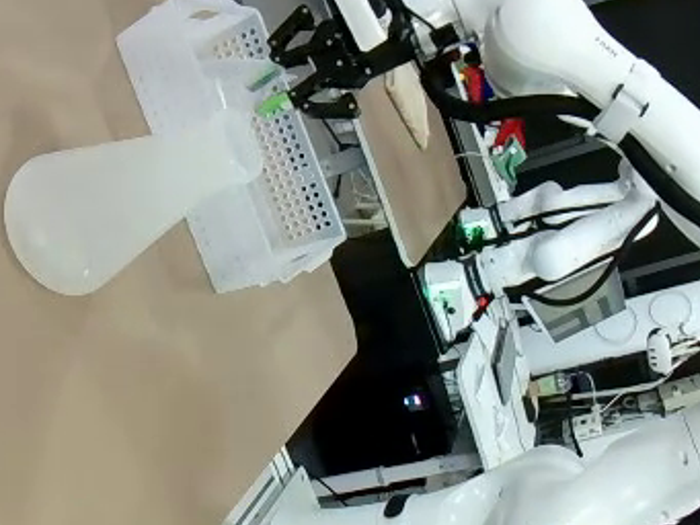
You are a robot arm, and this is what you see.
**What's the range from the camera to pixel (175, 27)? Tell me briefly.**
Approximately 25 inches.

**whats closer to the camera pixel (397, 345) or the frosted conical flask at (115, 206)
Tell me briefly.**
The frosted conical flask at (115, 206).

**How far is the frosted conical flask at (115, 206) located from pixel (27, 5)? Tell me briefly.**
~9 inches

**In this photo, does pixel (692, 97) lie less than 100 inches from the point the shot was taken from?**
no

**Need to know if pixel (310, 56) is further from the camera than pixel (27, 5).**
yes

